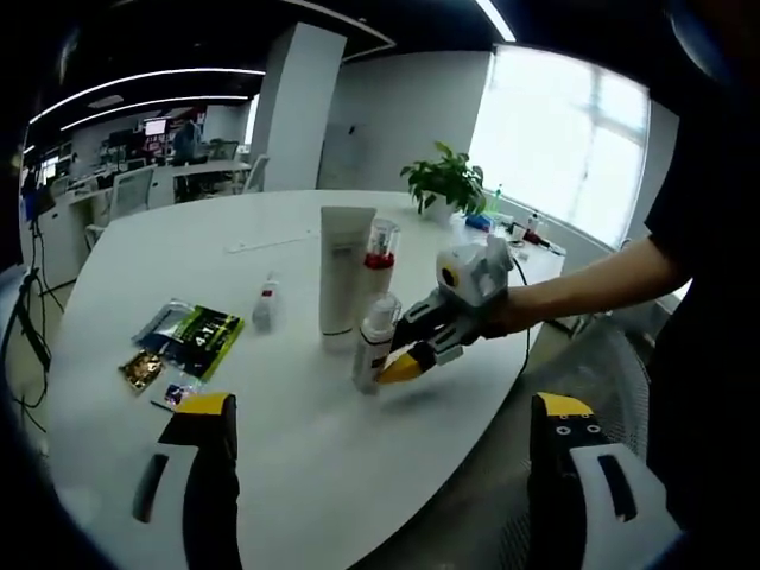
the white tube at 347,226 camera depth: 0.243 meters
the small bottle at 378,327 width (real): 0.032 meters
depth of the small bottle at 378,327: 0.239 meters
